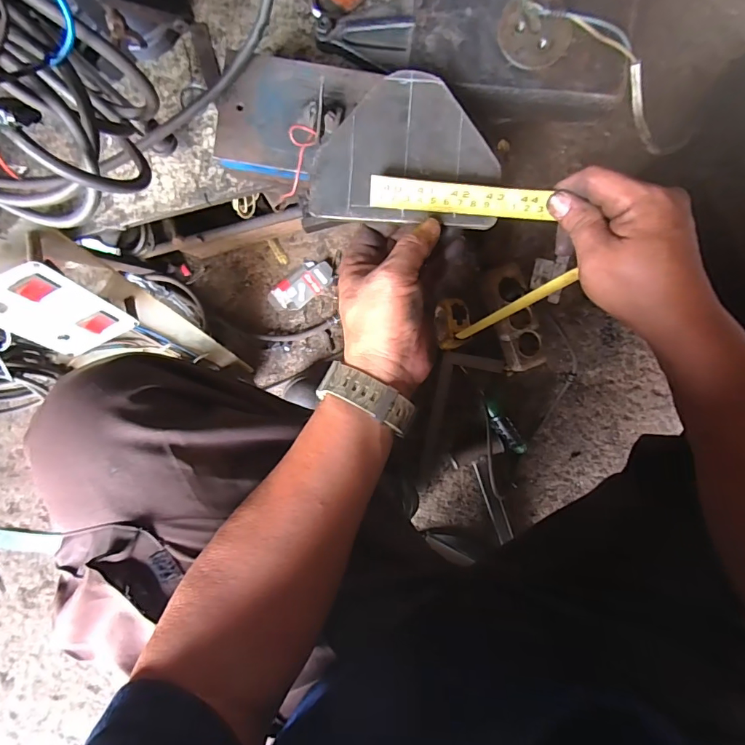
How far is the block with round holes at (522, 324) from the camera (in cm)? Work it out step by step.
Opposite edges: (499, 266), (528, 370)
Real size ≈ 17.0 cm
Size in the image = sqrt((528 - 499)^2 + (370 - 266)^2) = 108 px
Focal length ≈ 440 px
Depth = focal length * real size / size in the image = 440 * 17.0 / 108 = 69.3 cm
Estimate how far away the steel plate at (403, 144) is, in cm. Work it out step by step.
Opposite edges: (310, 169), (501, 168)
Real size ≈ 14.3 cm
Size in the image = sqrt((501 - 310)^2 + (169 - 168)^2) = 191 px
Depth = focal length * real size / size in the image = 440 * 14.3 / 191 = 32.9 cm
